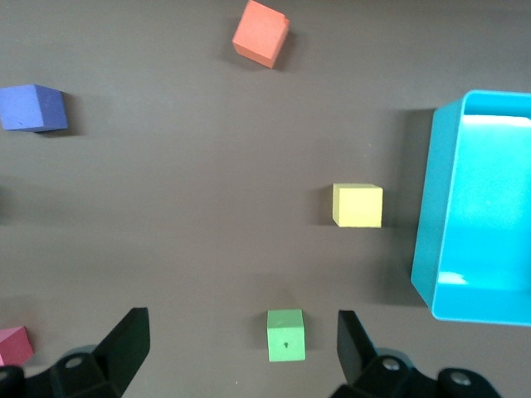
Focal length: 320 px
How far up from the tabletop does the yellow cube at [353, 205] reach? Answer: 6.2 cm.
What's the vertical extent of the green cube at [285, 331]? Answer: 5.9 cm.
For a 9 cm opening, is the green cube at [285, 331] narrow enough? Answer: Yes.
